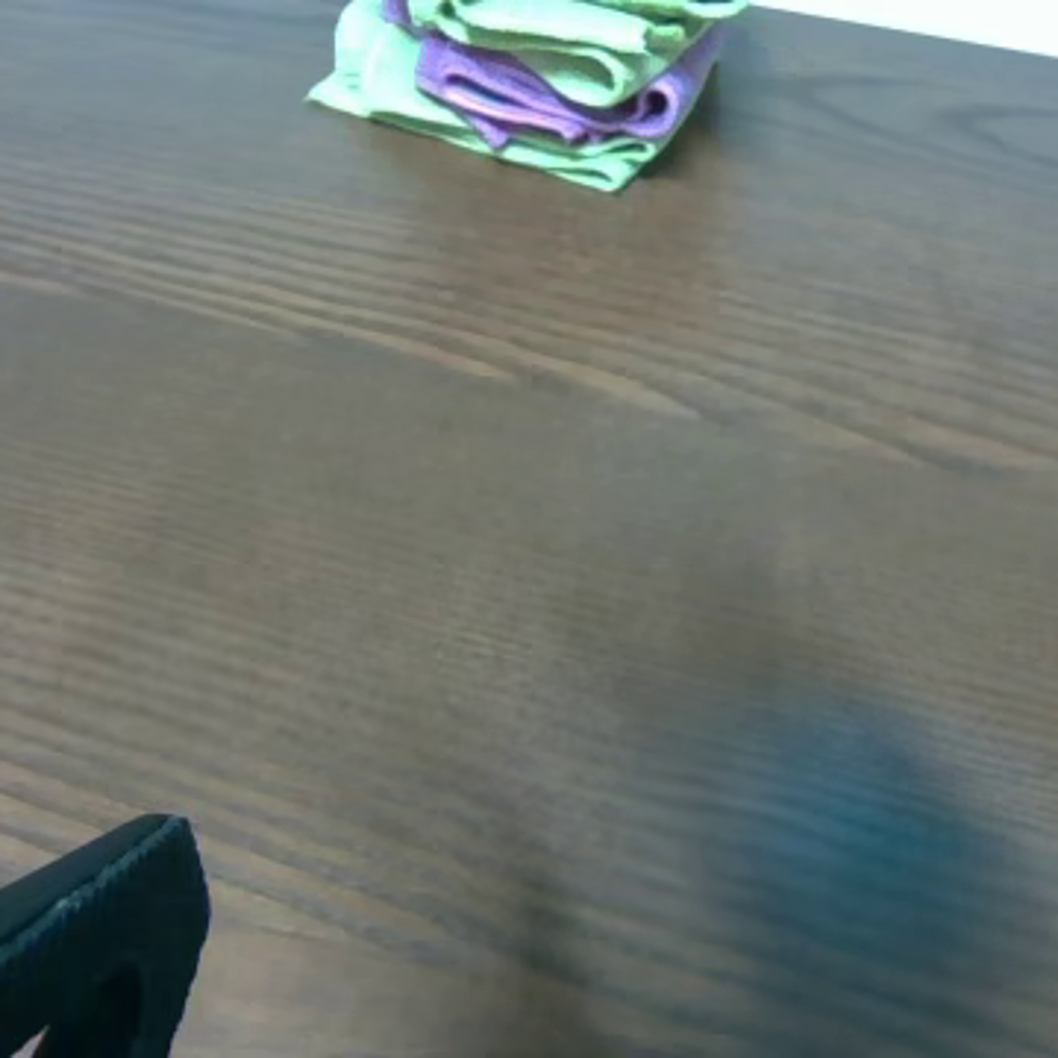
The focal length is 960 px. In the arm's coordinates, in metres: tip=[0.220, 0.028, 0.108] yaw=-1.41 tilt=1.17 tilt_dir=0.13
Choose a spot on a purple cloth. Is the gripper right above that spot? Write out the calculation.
Purple cloth: at (471, 77)
Spot straight below the gripper: below the image
Error right in the image ≈ -0.059 m
Error up in the image ≈ 0.342 m
Image right, in the arm's axes = (cos(yaw), sin(yaw)) = (cos(-1.41), sin(-1.41)) = (0.160, -0.987)
Image up, in the arm's axes = (-sin(yaw), cos(yaw)) = (0.987, 0.160)
Move = error right × image right + error up × image up = -0.059 × (0.160, -0.987) + 0.342 × (0.987, 0.160) = (0.328, 0.113) m
Goal = tip + move = (0.220, 0.028) + (0.328, 0.113) = (0.548, 0.141) m
Distance to move = √(0.328² + 0.113²) = 0.347 m
Lined up (within 0.02 m)? 0.347 ≥ 0.02, so no
